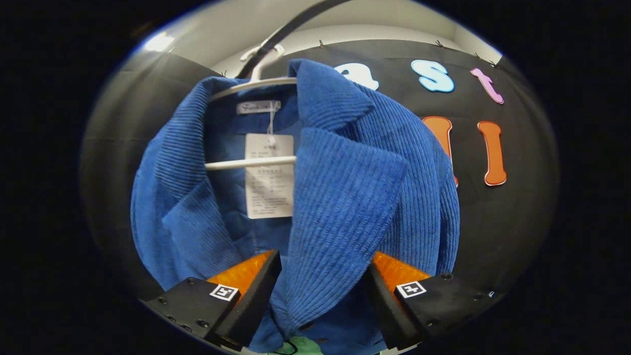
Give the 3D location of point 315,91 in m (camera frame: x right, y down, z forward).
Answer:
(0.000, -0.076, 0.110)

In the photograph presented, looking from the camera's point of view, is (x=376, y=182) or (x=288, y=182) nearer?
(x=376, y=182)

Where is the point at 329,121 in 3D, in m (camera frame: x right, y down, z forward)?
(0.009, -0.042, 0.101)

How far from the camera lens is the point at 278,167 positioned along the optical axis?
0.498 feet

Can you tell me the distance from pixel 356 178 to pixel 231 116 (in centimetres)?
16.9

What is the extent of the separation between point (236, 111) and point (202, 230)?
0.507 ft

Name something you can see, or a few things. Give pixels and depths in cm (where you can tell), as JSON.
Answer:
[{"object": "blue jacket", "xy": [345, 197], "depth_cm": 8.6}, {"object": "white hanger", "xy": [254, 161]}]

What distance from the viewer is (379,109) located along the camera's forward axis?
12.6cm

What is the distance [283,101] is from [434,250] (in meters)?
0.236

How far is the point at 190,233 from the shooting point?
0.370 ft

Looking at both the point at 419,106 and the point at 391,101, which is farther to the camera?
the point at 419,106

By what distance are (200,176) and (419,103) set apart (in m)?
0.736

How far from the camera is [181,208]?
114 millimetres

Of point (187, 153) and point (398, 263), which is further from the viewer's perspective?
point (187, 153)

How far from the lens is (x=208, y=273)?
0.362 feet

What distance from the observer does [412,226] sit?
0.111 metres

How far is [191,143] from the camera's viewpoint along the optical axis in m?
0.117

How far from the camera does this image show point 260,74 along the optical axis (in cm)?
15.0
